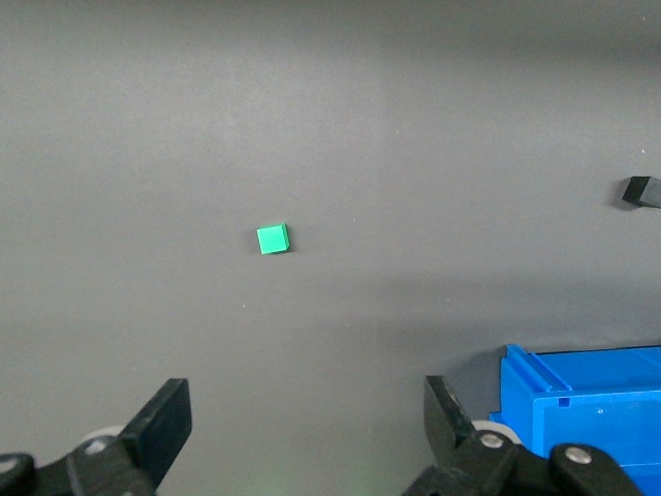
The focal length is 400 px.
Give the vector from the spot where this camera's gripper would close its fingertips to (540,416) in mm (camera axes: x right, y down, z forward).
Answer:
(258, 135, 311)

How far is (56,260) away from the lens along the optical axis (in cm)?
60.4

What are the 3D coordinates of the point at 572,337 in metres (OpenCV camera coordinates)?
(0.366, 0.130, 0.608)

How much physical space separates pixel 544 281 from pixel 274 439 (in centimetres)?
49.3

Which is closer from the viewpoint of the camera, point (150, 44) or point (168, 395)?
point (168, 395)

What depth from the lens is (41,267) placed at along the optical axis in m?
0.606

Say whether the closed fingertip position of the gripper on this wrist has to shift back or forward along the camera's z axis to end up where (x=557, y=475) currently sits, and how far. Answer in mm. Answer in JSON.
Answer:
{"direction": "back", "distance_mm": 70}

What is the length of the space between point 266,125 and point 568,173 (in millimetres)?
431

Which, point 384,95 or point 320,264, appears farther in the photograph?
point 320,264

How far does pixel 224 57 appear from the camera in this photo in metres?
0.542

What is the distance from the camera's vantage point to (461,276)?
59.4 centimetres

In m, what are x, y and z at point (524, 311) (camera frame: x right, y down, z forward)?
(0.288, 0.089, 0.602)

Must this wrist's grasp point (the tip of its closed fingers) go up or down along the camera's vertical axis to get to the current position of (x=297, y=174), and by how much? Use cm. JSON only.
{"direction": "up", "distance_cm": 17.4}

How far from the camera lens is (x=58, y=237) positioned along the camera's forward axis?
0.596m

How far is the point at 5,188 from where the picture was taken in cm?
58.3

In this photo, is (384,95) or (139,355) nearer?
(384,95)

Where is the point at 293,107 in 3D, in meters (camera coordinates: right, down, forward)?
(-0.055, -0.200, 0.553)

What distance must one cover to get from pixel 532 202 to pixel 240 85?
1.455 ft

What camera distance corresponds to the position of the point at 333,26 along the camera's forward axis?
0.531 meters

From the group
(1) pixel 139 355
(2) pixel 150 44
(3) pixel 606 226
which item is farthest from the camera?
(1) pixel 139 355

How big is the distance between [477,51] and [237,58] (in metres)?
0.325

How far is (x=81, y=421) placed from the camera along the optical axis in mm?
656

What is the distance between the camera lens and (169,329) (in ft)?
2.041

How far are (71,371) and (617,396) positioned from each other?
77.5 centimetres

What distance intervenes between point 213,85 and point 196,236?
214 millimetres

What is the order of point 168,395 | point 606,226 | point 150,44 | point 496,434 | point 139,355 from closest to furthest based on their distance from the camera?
1. point 496,434
2. point 168,395
3. point 150,44
4. point 606,226
5. point 139,355

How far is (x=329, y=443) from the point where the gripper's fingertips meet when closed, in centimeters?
55.0
